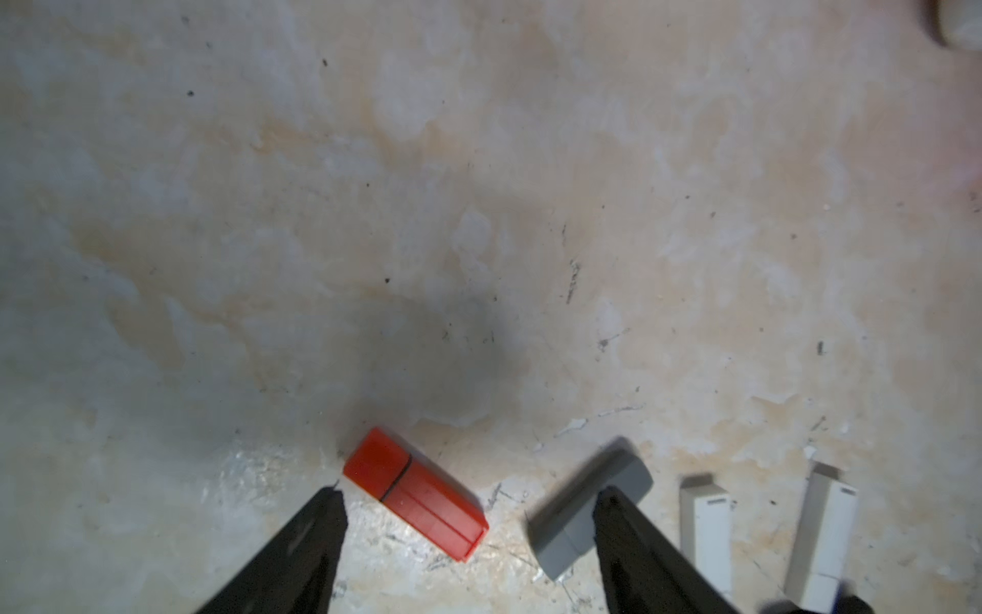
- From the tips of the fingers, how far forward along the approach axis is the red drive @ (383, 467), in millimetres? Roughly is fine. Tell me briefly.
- Looks like 21 millimetres.
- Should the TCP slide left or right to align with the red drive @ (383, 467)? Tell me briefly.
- Easy: left.
